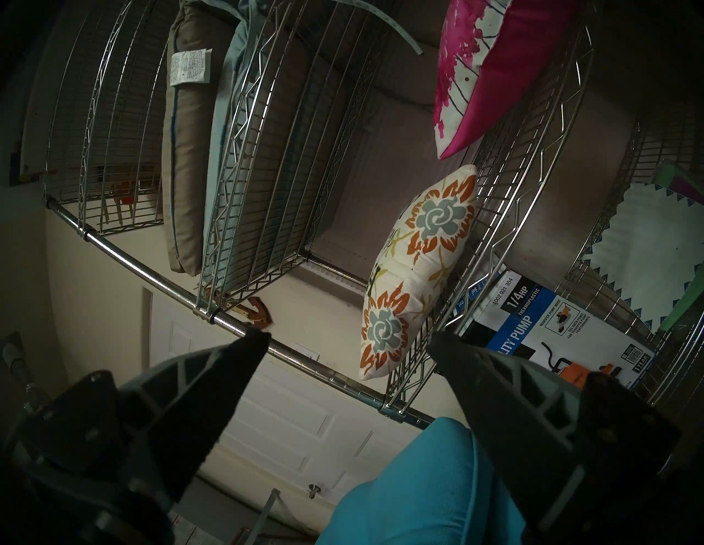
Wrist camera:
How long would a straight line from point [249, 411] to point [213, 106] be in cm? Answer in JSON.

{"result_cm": 134.1}

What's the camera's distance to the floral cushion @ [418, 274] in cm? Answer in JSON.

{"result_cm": 35.7}

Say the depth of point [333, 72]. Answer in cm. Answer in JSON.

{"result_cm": 51.4}

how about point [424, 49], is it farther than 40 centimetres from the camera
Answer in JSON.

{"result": true}

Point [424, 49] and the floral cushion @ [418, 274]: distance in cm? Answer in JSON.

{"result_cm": 77.5}

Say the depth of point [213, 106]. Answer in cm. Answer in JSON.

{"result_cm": 39.5}

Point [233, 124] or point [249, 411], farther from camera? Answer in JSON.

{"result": "point [249, 411]"}

